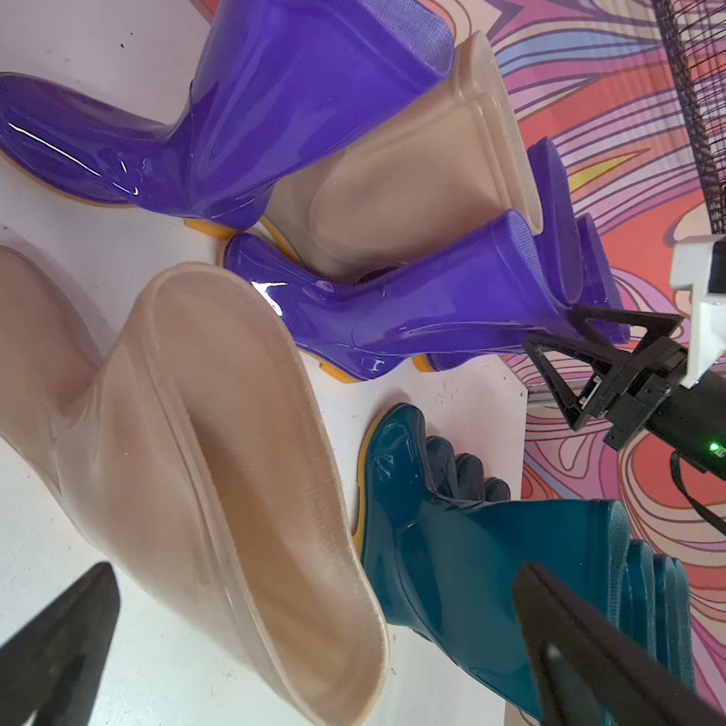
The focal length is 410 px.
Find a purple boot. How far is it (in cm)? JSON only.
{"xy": [310, 69], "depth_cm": 24.3}
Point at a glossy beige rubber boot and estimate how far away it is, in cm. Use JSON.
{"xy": [431, 175], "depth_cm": 36.7}
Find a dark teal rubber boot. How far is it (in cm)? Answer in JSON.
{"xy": [447, 550], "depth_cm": 41.3}
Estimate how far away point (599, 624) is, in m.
0.073
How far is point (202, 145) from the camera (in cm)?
29.5
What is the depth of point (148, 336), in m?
0.124
